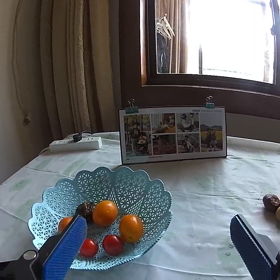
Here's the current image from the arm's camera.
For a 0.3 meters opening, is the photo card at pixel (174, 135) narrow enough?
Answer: Yes
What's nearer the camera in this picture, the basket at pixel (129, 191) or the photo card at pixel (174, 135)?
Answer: The basket
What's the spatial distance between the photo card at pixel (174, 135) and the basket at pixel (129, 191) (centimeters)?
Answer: Roughly 21.6 centimeters
